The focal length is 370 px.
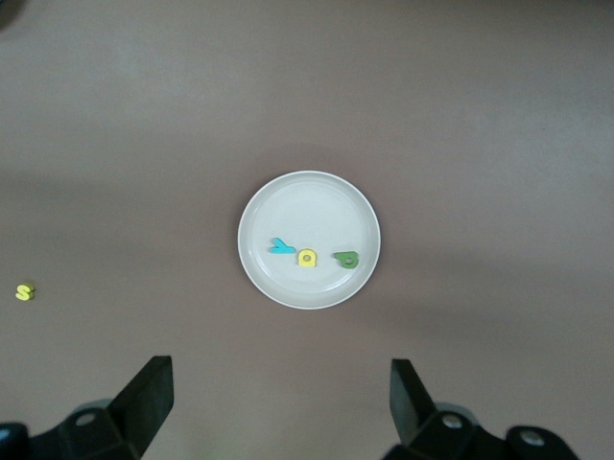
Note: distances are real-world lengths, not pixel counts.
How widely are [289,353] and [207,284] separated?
6.52 inches

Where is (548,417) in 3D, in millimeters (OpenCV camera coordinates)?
(382, 298, 588)

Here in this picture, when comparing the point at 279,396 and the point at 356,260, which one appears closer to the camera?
the point at 356,260

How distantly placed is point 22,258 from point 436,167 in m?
0.627

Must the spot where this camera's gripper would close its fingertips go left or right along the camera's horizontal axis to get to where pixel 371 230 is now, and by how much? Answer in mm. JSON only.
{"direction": "right", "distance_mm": 97}

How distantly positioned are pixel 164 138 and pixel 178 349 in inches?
12.71

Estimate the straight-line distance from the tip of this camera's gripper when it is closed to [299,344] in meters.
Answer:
0.427

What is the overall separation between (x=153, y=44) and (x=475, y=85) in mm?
431

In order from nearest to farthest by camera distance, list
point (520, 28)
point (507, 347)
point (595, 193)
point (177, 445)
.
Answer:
point (520, 28) < point (595, 193) < point (507, 347) < point (177, 445)

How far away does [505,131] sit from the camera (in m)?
0.501

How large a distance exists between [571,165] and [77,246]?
720mm

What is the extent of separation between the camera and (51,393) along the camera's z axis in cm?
60.5

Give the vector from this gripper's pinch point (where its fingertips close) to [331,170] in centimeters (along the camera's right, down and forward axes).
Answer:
(4.2, -14.5, 35.4)

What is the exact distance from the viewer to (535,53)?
481 millimetres

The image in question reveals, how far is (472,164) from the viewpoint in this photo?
0.511 m

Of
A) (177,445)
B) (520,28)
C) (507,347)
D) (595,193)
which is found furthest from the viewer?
(177,445)

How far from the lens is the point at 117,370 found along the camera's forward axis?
0.593 meters

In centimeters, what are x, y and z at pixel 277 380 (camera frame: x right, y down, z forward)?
(-5.0, 23.8, 58.9)

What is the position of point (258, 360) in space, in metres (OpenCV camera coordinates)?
(-0.080, 0.204, 0.582)

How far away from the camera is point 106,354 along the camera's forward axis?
588 millimetres

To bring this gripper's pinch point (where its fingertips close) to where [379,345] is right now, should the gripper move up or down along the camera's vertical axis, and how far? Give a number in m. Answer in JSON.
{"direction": "down", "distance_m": 0.116}

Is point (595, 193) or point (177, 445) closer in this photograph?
point (595, 193)

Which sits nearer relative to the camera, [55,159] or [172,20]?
[172,20]

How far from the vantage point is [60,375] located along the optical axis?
0.598 m

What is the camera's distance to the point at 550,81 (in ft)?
1.599

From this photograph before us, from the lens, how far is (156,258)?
0.552 m

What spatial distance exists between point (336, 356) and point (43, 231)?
18.89 inches
